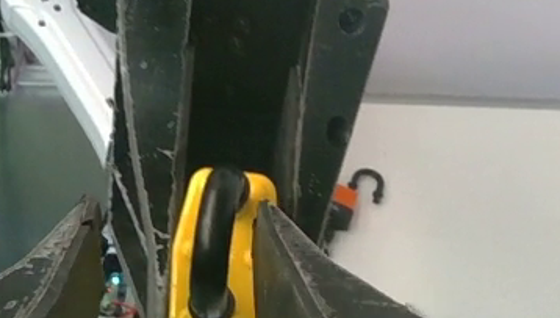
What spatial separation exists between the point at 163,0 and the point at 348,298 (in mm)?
119

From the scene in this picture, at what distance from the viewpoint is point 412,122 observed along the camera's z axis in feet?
2.501

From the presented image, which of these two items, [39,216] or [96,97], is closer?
[96,97]

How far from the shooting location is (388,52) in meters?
0.813

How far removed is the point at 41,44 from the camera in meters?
0.508

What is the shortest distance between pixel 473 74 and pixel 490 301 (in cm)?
31.1

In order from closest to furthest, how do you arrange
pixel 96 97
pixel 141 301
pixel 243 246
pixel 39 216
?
pixel 243 246, pixel 141 301, pixel 96 97, pixel 39 216

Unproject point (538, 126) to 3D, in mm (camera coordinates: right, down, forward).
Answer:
(272, -36, 762)

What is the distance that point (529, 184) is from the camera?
70.8 cm

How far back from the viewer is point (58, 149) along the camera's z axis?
2.353ft

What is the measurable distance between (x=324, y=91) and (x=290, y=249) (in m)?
0.094

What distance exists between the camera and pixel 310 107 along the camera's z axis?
0.201 meters

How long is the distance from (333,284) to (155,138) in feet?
0.350

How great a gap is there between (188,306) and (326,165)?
0.218 feet

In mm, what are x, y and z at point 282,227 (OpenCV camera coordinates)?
(0, 13, 126)

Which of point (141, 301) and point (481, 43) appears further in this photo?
point (481, 43)

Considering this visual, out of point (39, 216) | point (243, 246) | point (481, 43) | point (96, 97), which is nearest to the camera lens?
point (243, 246)

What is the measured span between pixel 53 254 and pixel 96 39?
43.4 cm

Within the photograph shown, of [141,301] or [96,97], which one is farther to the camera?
[96,97]

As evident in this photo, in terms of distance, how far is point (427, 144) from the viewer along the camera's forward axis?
73.9 cm

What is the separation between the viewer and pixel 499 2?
756mm

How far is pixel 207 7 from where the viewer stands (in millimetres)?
202

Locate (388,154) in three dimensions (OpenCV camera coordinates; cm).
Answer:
(11.0, -0.5, 73.1)
